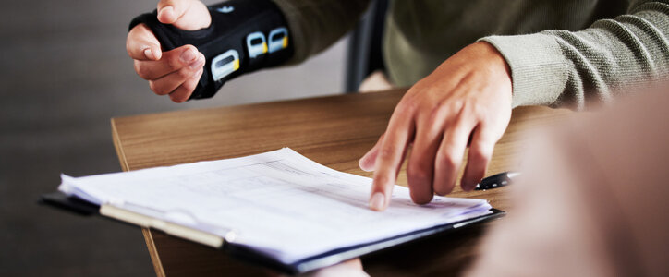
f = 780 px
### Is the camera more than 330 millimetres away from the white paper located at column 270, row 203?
yes

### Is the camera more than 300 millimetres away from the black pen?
yes

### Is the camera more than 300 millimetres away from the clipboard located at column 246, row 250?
yes

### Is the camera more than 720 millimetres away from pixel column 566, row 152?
no

